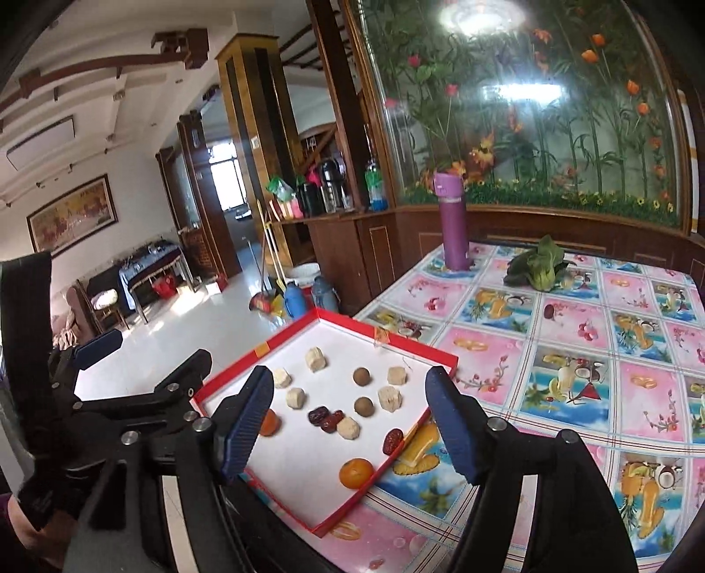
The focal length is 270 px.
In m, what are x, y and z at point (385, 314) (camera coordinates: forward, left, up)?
(0.482, -0.065, -0.028)

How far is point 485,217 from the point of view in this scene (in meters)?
1.204

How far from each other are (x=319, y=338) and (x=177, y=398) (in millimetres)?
329

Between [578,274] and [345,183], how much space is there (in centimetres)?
162.5

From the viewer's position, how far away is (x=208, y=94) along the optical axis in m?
2.180

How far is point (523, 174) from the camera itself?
41.83 inches

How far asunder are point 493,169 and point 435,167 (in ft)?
1.076

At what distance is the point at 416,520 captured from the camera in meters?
0.172

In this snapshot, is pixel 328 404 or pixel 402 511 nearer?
pixel 402 511

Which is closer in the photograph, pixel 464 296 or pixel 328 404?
pixel 328 404

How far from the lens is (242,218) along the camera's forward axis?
438.7 cm

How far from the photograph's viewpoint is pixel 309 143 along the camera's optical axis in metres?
5.173

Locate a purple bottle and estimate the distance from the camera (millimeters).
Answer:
(454, 225), 550 millimeters

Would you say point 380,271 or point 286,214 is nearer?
point 380,271

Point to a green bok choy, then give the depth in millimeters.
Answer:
[540,265], 410 millimeters

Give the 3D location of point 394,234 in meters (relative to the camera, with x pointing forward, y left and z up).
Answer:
(1.598, -0.274, 0.383)

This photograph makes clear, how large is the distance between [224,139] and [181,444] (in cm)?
614.7

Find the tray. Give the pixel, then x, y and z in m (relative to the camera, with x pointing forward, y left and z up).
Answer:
(342,511), at (0.181, 0.006, -0.184)

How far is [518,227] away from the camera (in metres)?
1.113

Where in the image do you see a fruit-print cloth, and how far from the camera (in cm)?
[573,379], 24.6 cm

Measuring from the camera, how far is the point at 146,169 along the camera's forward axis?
3.431 meters
